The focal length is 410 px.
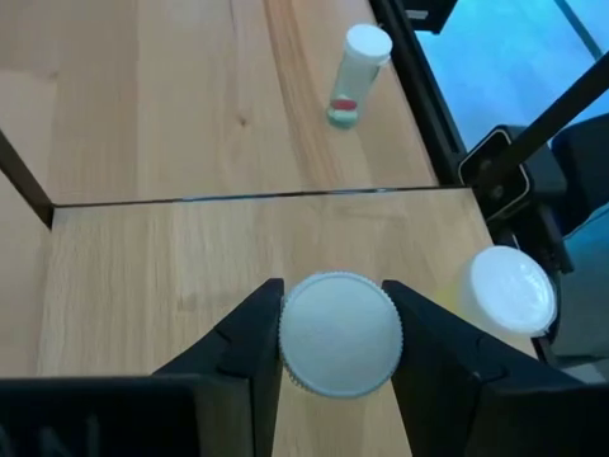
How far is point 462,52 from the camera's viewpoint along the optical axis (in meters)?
1.636

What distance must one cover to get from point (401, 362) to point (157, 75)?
0.832 feet

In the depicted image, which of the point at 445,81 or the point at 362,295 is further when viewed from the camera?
the point at 445,81

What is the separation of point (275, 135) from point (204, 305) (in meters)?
0.142

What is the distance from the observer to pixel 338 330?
0.086 meters

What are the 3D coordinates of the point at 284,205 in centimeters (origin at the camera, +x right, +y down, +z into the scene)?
(-0.9, -1.1, 19.0)

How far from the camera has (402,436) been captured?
15.2cm

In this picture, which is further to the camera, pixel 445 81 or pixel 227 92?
pixel 445 81

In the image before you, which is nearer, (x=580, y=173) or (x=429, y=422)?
(x=429, y=422)

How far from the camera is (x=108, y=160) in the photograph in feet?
0.771

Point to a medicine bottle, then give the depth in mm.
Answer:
(340, 333), 86 mm

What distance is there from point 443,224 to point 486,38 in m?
1.842

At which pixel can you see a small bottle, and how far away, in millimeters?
[355, 74], 242 millimeters

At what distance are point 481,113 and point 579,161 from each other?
931mm

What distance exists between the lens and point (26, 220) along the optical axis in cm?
20.9

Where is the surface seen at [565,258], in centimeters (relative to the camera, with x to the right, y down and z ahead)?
(13.6, 1.6, 21.5)

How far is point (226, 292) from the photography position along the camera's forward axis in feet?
0.542

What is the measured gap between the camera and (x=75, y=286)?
0.155 metres

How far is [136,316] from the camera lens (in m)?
0.154
